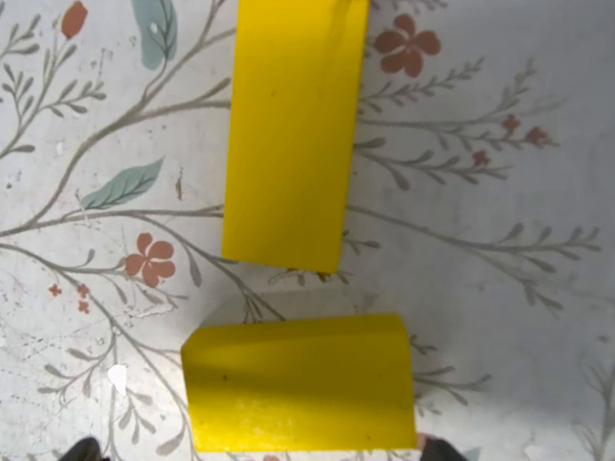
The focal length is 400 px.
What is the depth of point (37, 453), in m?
0.14
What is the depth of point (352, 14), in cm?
8.9
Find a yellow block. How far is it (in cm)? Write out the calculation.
Position in the image: (300, 33)
Edge pixels: (231, 121), (353, 135)
Size in the image = √((353 − 231)² + (135 − 121)²) = 123 px
Physical size ≈ 3.0 cm
Depth = focal length × physical size ÷ size in the image = 400 × 3.0 ÷ 123 = 9.8 cm
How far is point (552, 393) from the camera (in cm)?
10.9
